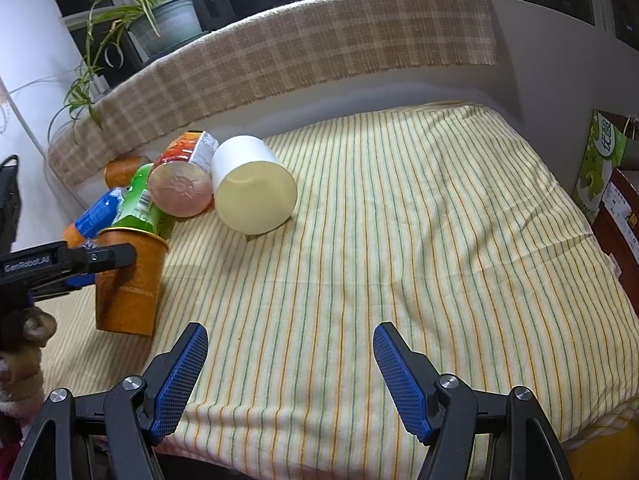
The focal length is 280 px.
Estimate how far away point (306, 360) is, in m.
0.170
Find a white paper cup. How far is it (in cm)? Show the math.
Pixel: (254, 192)
Edges: (217, 212), (278, 161)
Span in the image = √((278 − 217)² + (212 − 161)²) = 80 px
True span ≈ 6.7 cm
Depth = focal length × true span ÷ span in the image = 280 × 6.7 ÷ 80 = 23.4 cm
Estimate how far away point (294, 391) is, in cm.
15.8
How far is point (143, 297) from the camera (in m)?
0.201
